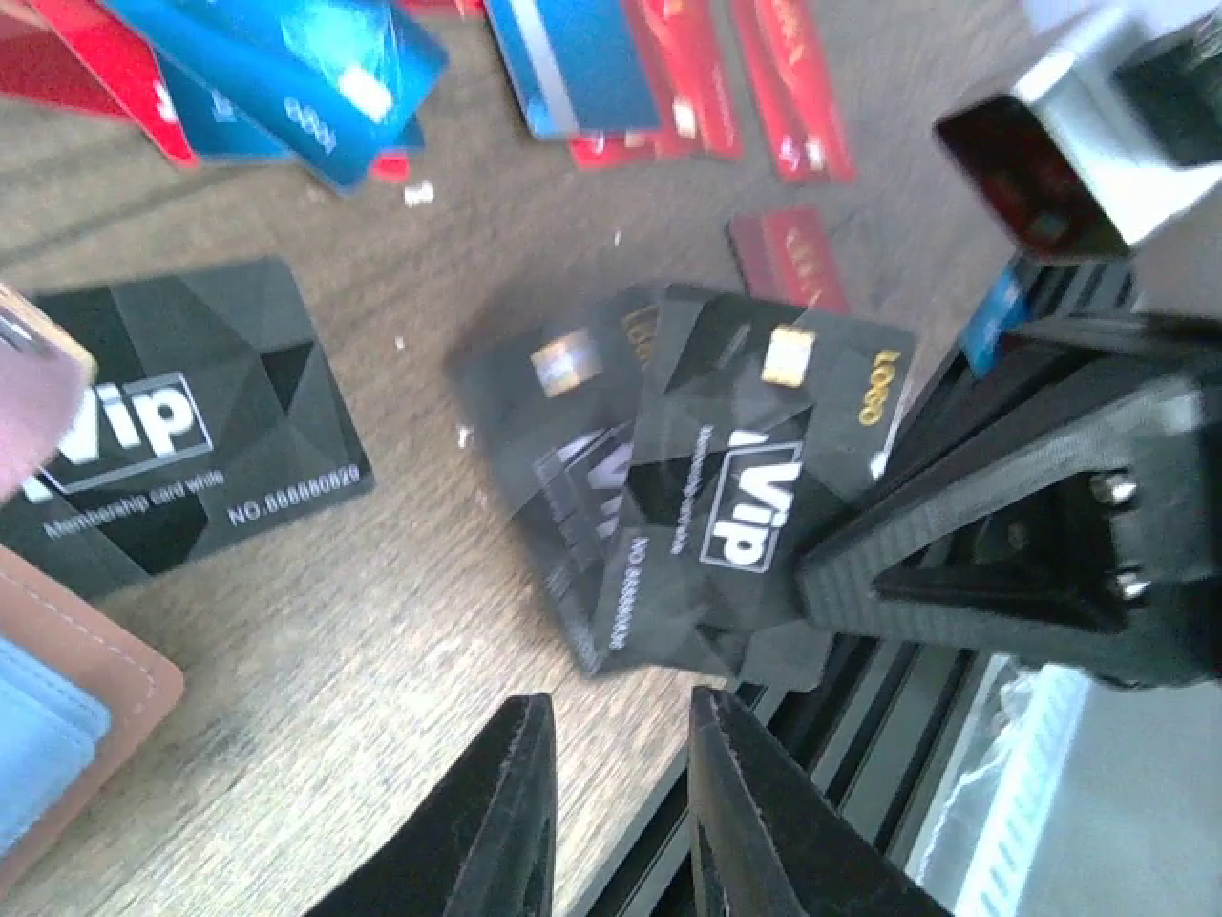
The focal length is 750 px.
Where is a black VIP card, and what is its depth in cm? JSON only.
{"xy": [214, 434], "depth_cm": 14.5}
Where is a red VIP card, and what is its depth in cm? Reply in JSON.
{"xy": [795, 96], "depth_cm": 29.1}
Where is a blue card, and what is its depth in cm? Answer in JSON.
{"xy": [569, 52], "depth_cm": 21.6}
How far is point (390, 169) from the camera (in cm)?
17.8
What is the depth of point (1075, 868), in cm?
32.6
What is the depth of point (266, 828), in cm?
14.0
